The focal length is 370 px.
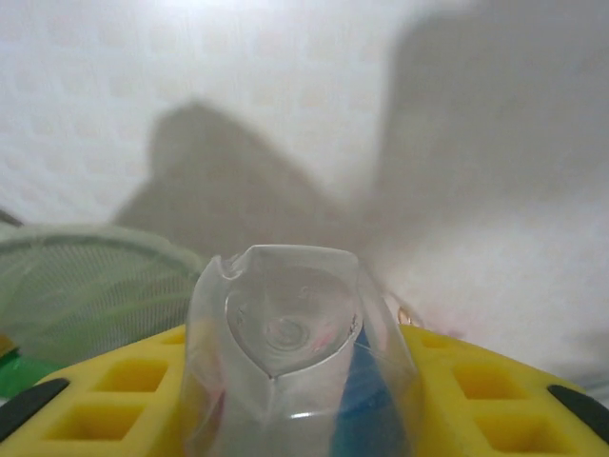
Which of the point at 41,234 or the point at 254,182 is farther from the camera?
the point at 254,182

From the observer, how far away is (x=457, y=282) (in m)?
0.529

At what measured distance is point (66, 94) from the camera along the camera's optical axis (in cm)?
37.3

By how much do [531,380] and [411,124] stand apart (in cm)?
34.3

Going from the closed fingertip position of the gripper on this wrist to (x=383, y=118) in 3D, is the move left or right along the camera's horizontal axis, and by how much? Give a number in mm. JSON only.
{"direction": "right", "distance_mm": 79}

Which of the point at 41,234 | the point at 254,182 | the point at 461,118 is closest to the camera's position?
the point at 41,234

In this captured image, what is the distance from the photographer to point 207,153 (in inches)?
16.14

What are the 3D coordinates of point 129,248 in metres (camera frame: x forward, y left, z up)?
(0.262, 0.123, -0.016)

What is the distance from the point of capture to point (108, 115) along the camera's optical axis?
0.386 m

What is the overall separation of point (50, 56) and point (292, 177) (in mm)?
262

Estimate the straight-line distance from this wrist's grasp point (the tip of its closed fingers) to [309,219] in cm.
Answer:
37.1

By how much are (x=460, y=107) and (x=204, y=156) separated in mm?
270

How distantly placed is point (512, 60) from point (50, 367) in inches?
18.89

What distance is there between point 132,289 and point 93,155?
0.686 ft

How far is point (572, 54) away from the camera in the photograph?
32.3 centimetres

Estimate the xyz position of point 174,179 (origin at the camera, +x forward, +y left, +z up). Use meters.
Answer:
(0.434, 0.150, 0.055)

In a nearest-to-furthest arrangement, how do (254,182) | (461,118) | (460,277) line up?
(461,118)
(254,182)
(460,277)

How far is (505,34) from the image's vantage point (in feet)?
1.035

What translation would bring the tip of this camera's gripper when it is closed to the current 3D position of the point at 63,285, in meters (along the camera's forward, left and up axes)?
(0.167, 0.171, -0.012)

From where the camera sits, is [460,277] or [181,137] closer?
[181,137]

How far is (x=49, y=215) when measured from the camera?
1.571 ft

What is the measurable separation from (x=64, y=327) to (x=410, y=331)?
1.075ft

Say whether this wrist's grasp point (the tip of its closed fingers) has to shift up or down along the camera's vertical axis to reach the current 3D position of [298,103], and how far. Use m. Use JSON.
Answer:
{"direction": "up", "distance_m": 0.152}

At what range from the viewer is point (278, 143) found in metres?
0.398

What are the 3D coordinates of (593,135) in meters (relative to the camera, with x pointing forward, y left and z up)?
(0.372, -0.293, 0.092)

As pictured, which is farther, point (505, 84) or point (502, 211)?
point (502, 211)

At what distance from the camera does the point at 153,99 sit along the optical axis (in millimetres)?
372
